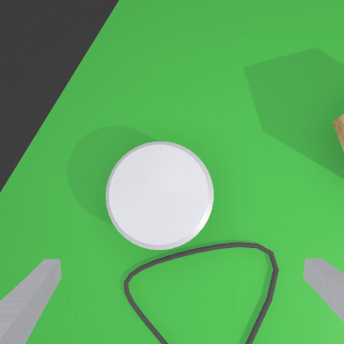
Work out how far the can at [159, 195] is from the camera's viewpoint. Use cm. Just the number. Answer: 19.3
